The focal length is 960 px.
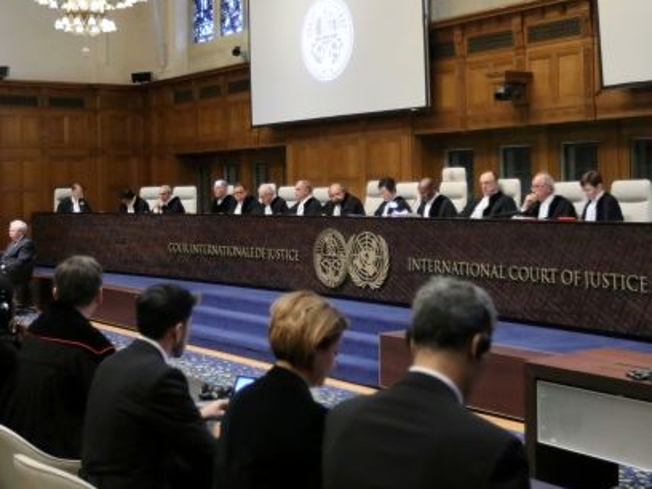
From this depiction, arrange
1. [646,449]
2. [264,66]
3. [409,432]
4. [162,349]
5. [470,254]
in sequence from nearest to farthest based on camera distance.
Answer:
1. [409,432]
2. [162,349]
3. [646,449]
4. [470,254]
5. [264,66]

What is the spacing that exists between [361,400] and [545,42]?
29.6ft

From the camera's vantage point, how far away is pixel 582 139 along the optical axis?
10.4m

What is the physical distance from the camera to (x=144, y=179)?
16931 millimetres

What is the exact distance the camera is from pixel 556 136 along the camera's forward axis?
10.7m

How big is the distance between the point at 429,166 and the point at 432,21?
70.0 inches

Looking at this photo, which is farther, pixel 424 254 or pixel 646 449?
pixel 424 254

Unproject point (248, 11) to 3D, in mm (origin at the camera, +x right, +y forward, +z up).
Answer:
(-1142, 13912, 3427)

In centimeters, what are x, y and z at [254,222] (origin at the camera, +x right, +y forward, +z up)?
(-67, 904, 21)

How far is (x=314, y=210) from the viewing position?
33.5ft

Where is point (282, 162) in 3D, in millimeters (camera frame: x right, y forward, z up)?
(-682, 14795, 1279)

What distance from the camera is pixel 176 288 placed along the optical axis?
289 cm

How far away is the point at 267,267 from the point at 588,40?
4.07 meters

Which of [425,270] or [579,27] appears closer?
[425,270]

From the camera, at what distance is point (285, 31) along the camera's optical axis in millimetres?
13126

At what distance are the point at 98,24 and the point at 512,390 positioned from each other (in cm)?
811

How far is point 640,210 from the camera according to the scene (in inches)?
313

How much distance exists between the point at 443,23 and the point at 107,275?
494 centimetres

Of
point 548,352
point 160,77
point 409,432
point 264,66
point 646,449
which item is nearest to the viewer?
point 409,432

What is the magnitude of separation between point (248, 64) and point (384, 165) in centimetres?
335

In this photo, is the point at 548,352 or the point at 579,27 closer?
the point at 548,352

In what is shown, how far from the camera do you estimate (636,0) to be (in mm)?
8951

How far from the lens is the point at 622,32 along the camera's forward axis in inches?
359
